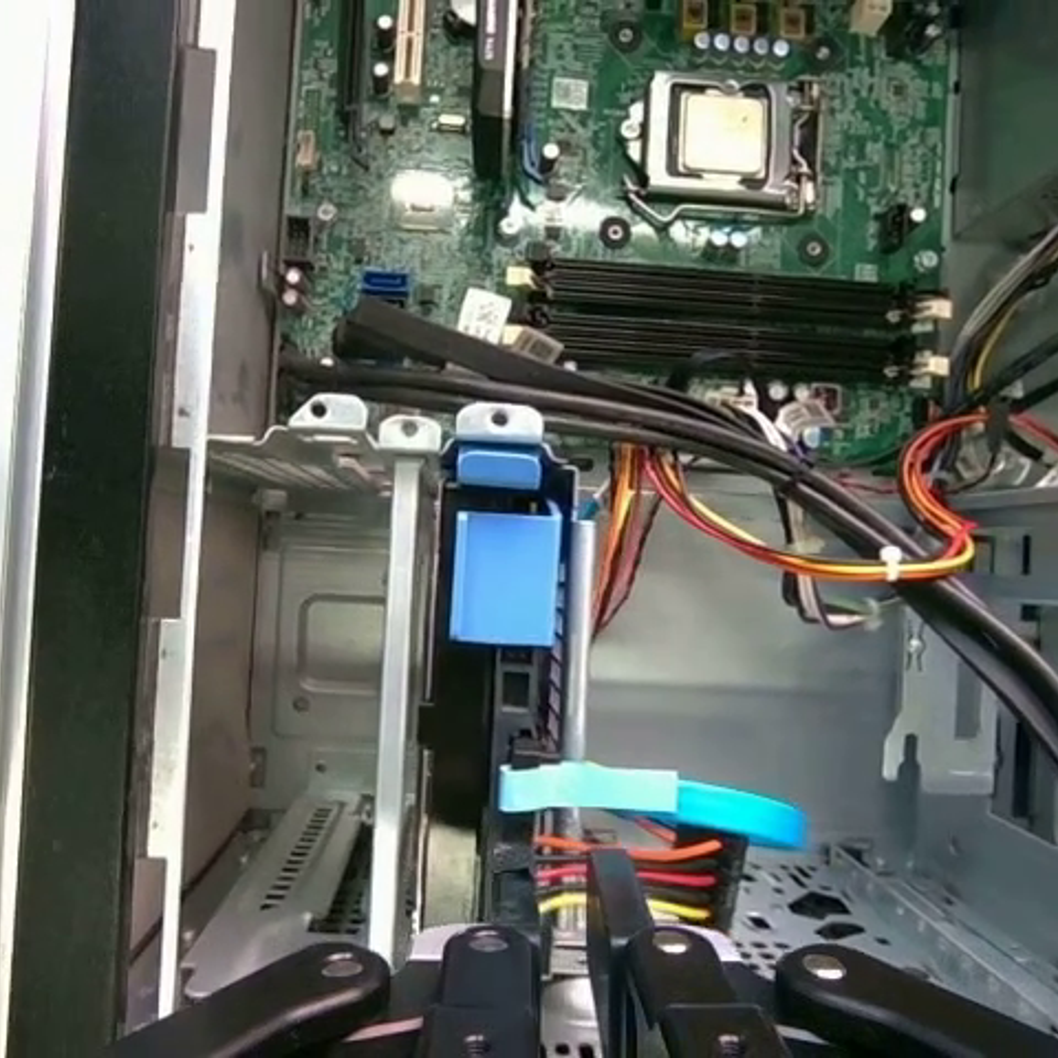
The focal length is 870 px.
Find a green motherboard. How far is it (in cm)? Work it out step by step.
Pixel: (386, 197)
Edge pixels: (289, 177), (946, 177)
Size in the image = 946 - 289 = 657 px
Real size ≈ 24.8 cm
Distance from the camera = focal length × real size / size in the image = 870 × 24.8 / 657 = 32.8 cm
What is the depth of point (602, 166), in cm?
32.2
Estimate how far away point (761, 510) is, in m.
0.34
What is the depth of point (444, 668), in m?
0.18
